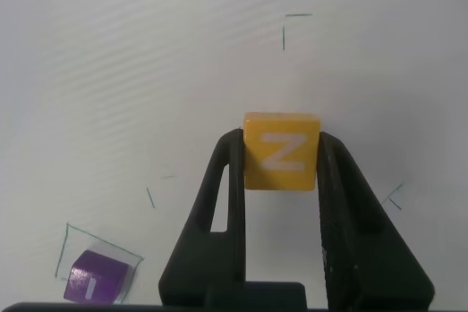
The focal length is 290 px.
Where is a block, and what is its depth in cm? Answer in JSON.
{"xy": [100, 273], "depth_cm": 17.9}
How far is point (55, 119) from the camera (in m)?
0.16
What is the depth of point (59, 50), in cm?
14.9
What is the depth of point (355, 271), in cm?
7.0
